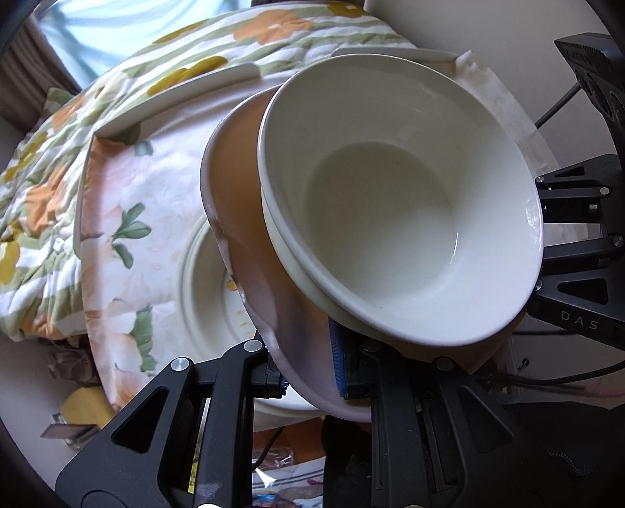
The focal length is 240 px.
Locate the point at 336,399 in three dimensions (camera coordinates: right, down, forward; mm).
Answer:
(8, 56, 71)

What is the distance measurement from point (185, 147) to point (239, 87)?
109 mm

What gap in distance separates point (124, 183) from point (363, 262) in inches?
11.90

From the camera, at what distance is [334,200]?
113 millimetres

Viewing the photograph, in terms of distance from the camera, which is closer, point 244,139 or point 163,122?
point 244,139

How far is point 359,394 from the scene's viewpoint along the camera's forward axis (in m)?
0.066

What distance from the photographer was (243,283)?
7.9 cm

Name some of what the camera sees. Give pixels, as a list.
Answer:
- pink dish (231, 188)

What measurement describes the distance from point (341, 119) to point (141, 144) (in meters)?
0.294

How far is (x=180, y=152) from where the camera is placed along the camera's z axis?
24.3 cm

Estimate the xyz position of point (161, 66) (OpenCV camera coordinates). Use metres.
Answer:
(-0.534, -0.617, 0.553)

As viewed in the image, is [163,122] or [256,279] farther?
[163,122]

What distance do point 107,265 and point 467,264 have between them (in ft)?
1.073

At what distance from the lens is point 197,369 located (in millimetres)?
70

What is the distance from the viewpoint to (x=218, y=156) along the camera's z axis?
8.5cm

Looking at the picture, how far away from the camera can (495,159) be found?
8.9 centimetres

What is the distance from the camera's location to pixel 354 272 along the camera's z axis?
0.106m

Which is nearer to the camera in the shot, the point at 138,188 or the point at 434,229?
the point at 434,229
